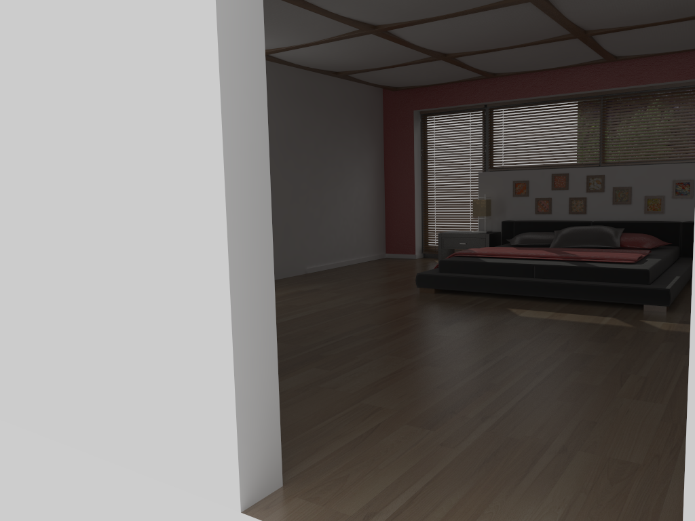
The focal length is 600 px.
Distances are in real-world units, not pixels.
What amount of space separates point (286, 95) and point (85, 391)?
17.2 ft

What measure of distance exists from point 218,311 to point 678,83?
6.74 metres

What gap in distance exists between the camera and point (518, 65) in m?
6.62

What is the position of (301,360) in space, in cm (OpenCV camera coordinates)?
(-28, 59, 357)

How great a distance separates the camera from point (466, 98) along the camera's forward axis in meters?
8.00

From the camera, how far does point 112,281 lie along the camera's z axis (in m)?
2.13

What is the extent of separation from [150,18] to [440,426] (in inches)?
73.9

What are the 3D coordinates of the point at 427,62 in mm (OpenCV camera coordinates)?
(863, -2149, 6515)

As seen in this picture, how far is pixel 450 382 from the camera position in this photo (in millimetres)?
3092

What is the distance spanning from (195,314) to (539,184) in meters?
6.37

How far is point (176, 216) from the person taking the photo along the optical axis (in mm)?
1898

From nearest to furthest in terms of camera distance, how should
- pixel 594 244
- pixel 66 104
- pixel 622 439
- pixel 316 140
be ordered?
pixel 66 104 < pixel 622 439 < pixel 594 244 < pixel 316 140

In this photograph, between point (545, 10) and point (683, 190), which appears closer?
point (545, 10)

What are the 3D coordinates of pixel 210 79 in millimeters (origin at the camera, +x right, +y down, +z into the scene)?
(-397, -526, 1749)

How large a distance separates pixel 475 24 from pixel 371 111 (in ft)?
11.7

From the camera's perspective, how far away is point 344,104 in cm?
793

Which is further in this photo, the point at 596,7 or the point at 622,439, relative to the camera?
the point at 596,7

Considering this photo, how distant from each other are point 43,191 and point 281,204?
4689 mm

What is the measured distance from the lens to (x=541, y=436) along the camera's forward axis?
239cm

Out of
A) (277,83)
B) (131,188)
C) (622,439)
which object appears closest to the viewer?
(131,188)

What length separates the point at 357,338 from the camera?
408cm

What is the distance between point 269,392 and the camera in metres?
1.97
